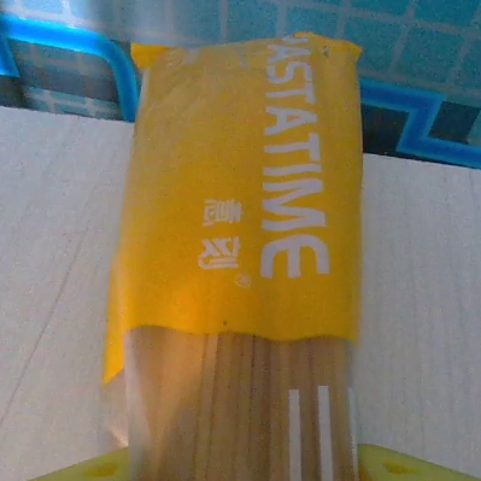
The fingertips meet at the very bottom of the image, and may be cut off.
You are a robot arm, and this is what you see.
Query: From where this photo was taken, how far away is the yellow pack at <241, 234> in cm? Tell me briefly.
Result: 11.0 centimetres, roughly.
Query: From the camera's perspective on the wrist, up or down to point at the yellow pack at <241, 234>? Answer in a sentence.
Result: Shift up, then it points at the yellow pack at <241, 234>.
